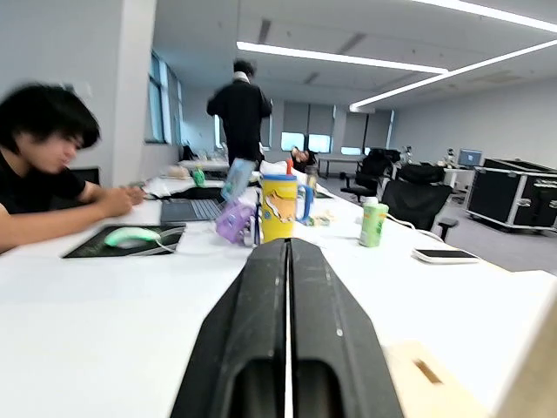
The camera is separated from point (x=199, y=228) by 75.6 cm.
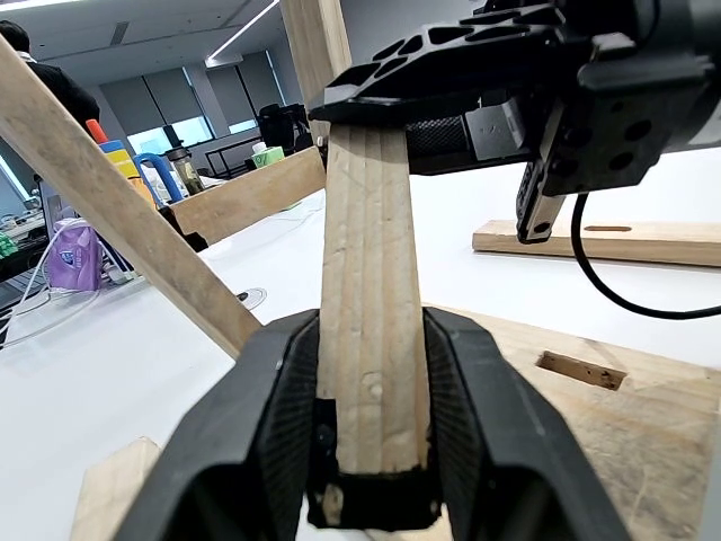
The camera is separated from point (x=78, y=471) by 23.0 cm.
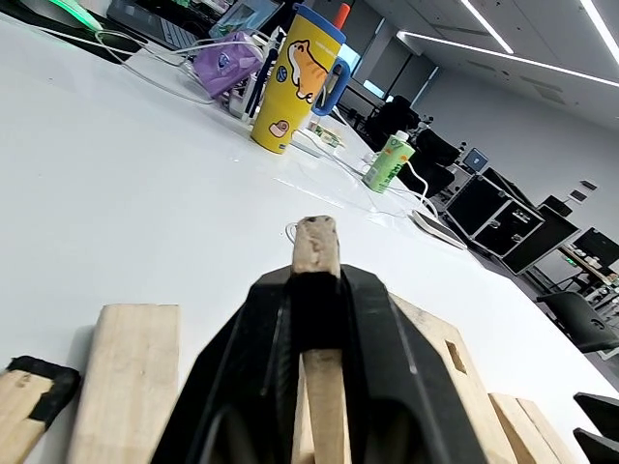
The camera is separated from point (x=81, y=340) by 14.1 cm.
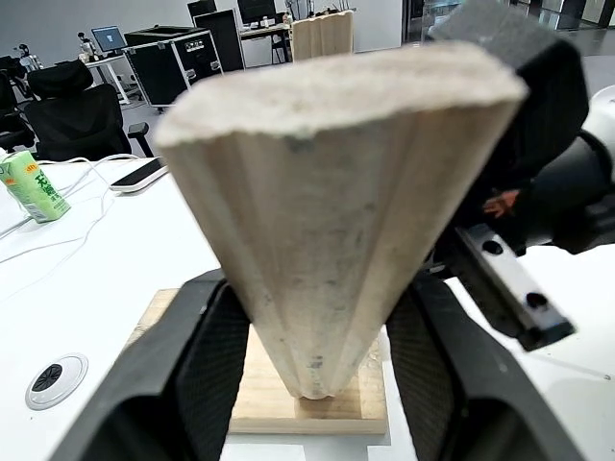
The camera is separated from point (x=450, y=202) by 5.1 cm.
